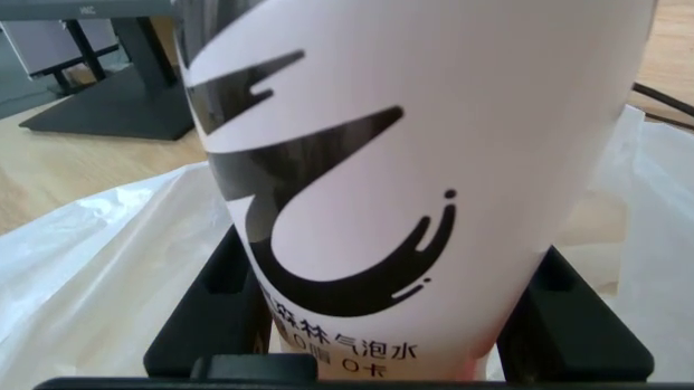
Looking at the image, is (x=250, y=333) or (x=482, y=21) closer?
(x=482, y=21)

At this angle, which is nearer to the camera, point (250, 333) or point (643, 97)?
point (250, 333)

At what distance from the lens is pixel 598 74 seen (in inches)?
1.81

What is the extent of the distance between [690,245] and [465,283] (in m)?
0.209

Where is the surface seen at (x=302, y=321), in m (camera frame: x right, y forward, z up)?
(-0.009, 0.073, -0.025)

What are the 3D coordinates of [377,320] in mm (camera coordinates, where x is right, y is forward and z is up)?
(5, 66, -23)

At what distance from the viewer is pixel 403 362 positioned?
74mm

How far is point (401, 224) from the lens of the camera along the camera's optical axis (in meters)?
0.054

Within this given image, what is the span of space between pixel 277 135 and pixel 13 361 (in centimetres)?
21.3

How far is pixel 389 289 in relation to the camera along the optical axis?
62 mm

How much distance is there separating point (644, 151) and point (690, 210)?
0.055 metres

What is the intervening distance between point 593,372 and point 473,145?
49mm

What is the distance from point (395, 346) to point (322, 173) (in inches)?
1.57

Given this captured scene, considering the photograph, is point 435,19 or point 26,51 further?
point 26,51

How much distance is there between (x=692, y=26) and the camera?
0.240 m

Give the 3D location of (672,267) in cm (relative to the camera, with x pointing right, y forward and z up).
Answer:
(17.0, 18.8, -3.8)

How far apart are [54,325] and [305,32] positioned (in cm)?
22.4

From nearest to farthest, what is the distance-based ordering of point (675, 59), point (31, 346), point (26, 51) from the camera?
point (31, 346), point (675, 59), point (26, 51)

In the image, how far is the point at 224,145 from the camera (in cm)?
5.7

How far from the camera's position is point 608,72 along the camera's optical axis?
47 mm

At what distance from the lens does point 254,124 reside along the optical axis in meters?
0.051

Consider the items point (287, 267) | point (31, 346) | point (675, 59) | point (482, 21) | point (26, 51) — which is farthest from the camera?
point (26, 51)

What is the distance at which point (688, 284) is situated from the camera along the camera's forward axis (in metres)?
0.179
